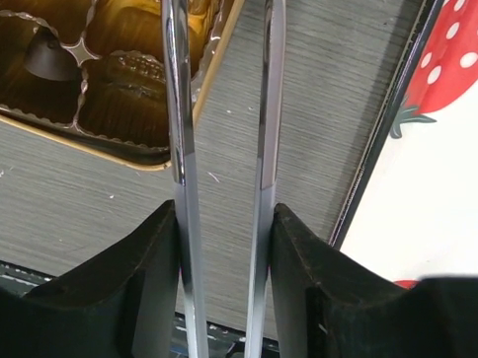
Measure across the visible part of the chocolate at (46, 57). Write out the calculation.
Real size ≈ 2.2 cm
Opposite edges: (30, 41), (69, 80)
Size in pixels = √((69 − 30)² + (80 − 41)²) = 55 px
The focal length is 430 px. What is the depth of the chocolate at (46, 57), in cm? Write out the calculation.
Distance from the camera = focal length × real size ÷ size in pixels = 430 × 2.2 ÷ 55 = 17.2 cm
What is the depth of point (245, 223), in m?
0.290
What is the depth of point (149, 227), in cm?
11.4
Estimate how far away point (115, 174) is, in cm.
27.6
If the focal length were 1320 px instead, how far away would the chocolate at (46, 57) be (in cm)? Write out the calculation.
Distance from the camera = focal length × real size ÷ size in pixels = 1320 × 2.2 ÷ 55 = 52.8 cm
